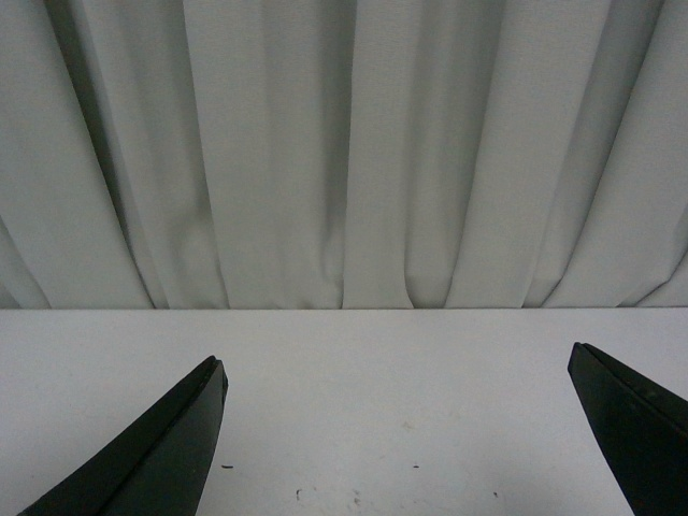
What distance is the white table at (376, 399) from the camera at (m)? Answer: 0.422 m
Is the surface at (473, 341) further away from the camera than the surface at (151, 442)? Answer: yes
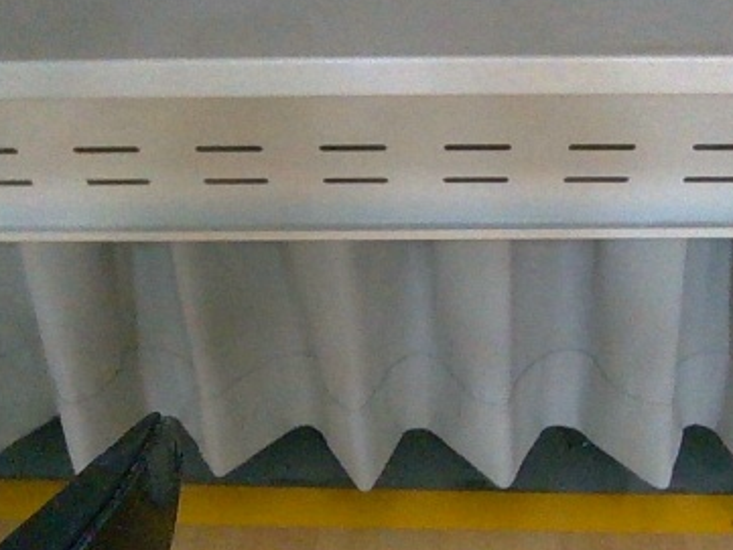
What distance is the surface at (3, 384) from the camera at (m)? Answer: 0.813 m
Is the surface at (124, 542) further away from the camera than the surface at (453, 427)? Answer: no
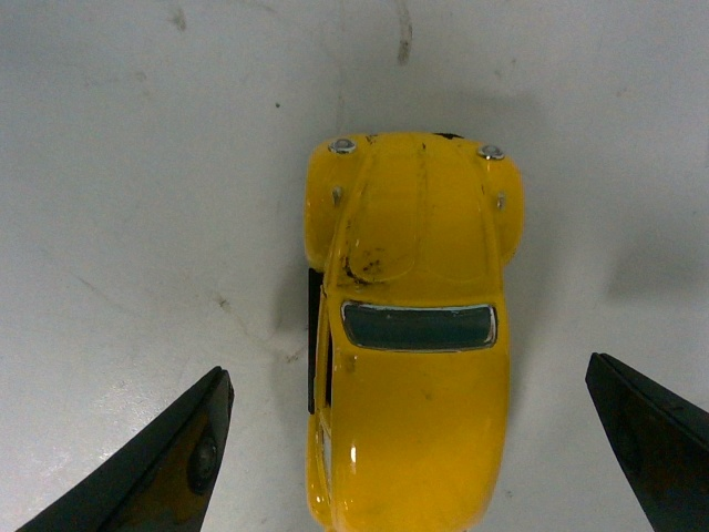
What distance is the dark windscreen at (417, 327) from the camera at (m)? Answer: 0.081 m
